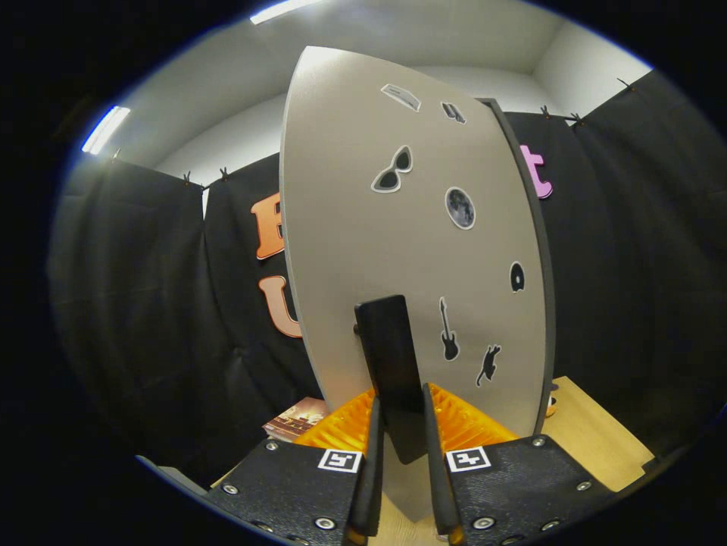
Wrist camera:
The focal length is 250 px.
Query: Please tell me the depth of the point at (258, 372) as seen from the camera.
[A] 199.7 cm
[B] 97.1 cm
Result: [B]
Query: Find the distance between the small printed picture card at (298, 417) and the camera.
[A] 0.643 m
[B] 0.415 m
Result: [A]
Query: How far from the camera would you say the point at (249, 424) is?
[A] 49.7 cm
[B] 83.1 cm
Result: [B]
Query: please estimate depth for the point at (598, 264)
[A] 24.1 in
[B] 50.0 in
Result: [A]
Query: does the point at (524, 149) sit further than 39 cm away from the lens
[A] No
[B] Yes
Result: [B]
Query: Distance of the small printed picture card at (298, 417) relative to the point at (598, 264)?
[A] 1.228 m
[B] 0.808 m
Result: [A]
